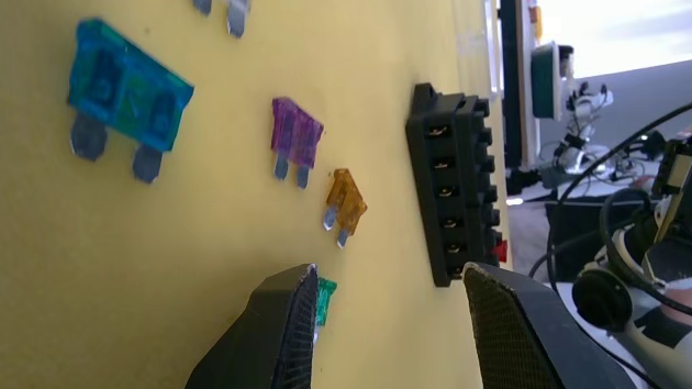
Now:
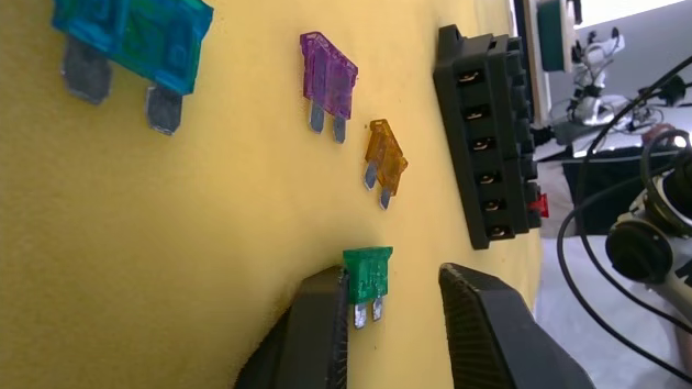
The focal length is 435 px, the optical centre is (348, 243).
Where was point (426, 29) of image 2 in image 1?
[402, 86]
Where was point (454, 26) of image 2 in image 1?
[428, 85]
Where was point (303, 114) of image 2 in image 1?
[269, 164]
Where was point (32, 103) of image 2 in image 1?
[44, 160]
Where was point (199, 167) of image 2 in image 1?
[171, 209]
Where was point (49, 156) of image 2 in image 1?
[52, 199]
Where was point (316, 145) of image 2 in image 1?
[279, 190]
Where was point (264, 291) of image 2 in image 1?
[218, 313]
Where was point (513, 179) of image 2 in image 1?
[474, 226]
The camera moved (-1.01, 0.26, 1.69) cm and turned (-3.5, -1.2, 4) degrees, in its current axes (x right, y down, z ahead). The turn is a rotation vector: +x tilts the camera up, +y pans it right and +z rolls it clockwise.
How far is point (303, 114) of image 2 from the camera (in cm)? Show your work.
Same point in image 1: (269, 164)
Lens distortion: small
Without the rotation = (269, 164) rotated by (3.5, 1.2, -4) degrees = (271, 142)
Disparity in x = 271 − 303 = -32 px
Pixels from centre = 271 − 348 = -77 px
Depth = (focal length × move right − pixels from centre × move ahead) ÷ disparity = (435 × (-1.01) − (-77) × 1.69) ÷ (-32) = (-439.35 − (-130.13)) ÷ (-32) = -309.22 ÷ (-32) = 9.7 cm
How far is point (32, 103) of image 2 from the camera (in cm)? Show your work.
Same point in image 1: (44, 160)
Lens distortion: small
Without the rotation = (44, 160) rotated by (3.5, 1.2, -4) degrees = (48, 155)
Disparity in y = 155 − 103 = 52 px
Pixels from centre = 155 − 243 = -88 px
Depth = (focal length × move down − pixels from centre × move ahead) ÷ disparity = (435 × 0.26 − (-88) × 1.69) ÷ 52 = (113.1 − (-148.72)) ÷ 52 = 261.82 ÷ 52 = 5.0 cm
